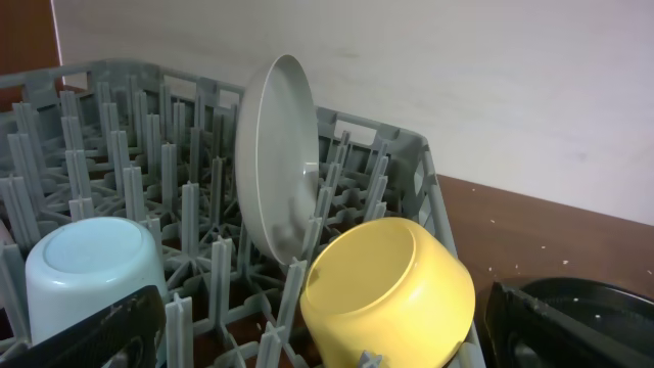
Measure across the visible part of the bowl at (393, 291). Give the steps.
Actual size ≈ 10.8 cm
Opposite edges: (302, 292), (474, 292)
Size in the image = 474 − 302 = 172 px
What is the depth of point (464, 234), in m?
0.468
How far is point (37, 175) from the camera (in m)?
0.303
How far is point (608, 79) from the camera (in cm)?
52.5
